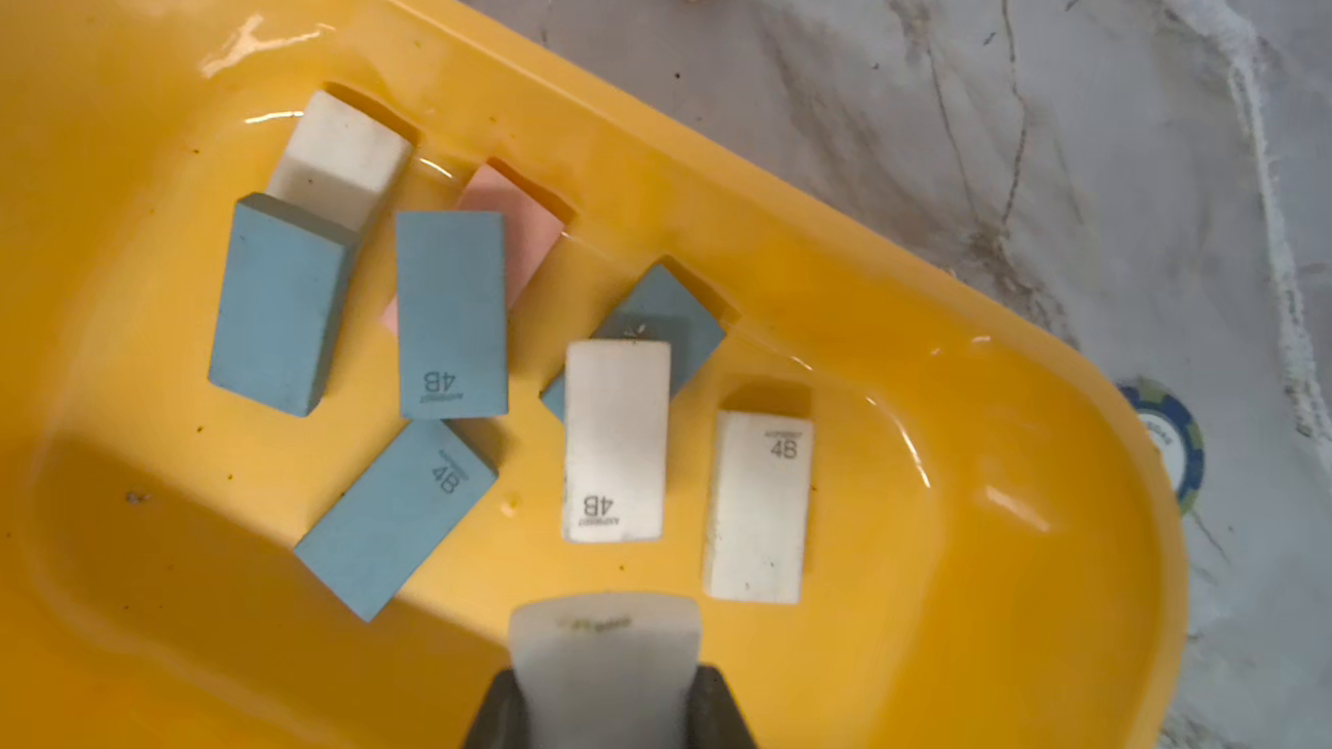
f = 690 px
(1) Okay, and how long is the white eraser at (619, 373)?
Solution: 44 millimeters
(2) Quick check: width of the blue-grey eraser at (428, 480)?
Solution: 23 millimeters
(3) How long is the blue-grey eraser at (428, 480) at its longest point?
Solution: 44 millimeters
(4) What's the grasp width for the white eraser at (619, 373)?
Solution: 22 millimeters
